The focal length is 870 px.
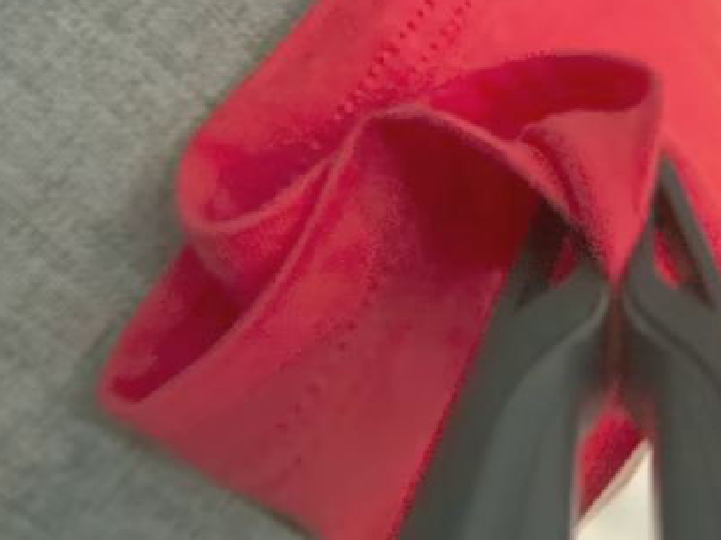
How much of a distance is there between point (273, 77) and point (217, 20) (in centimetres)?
1.0

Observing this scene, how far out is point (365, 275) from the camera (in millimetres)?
113

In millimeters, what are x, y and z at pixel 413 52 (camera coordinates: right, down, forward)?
(8, -32, 128)

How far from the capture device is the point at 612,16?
0.160 meters

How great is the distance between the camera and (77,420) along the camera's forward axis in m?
0.106

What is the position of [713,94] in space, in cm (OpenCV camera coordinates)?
(7.8, -3.8, 18.0)

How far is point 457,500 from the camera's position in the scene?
6.5 centimetres

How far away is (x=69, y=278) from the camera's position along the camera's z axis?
0.106 meters

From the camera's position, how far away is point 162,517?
0.110 m

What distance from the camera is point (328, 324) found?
0.367ft

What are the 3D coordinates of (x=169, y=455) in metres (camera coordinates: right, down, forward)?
(-0.021, 0.021, 0.112)

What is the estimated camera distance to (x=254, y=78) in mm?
118

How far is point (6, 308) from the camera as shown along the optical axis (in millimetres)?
103
